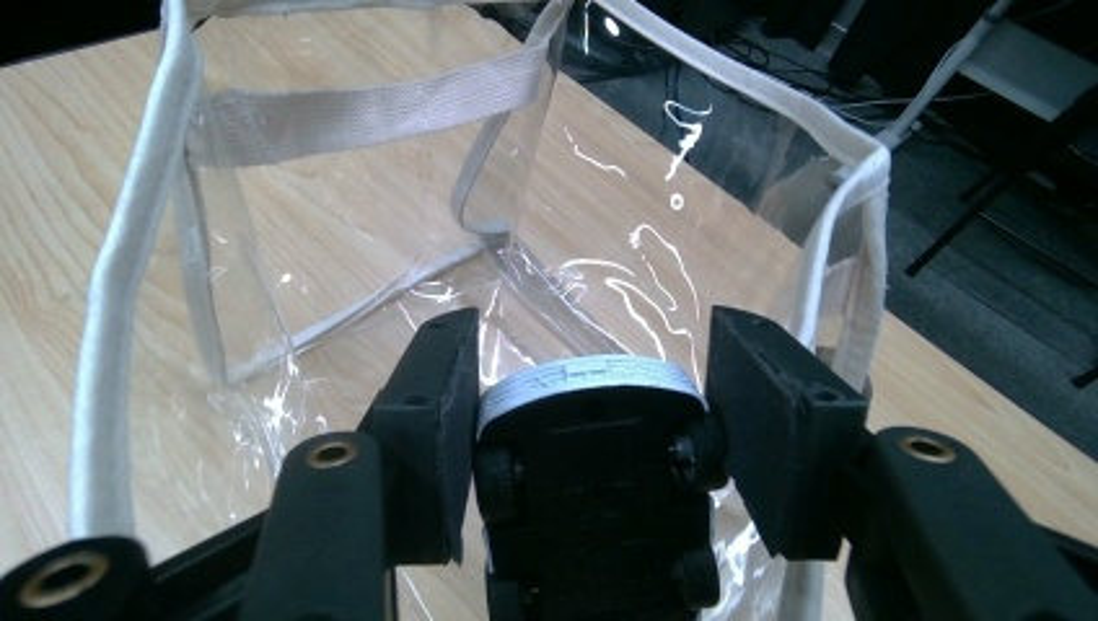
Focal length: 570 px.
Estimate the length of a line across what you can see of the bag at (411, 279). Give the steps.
Real span ~ 20.5 cm
Opposite edges: (91, 279), (881, 279)
Span in pixels = 881 - 91 = 790 px
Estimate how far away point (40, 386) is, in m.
0.28
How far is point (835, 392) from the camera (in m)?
0.07
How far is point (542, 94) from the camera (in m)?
0.28
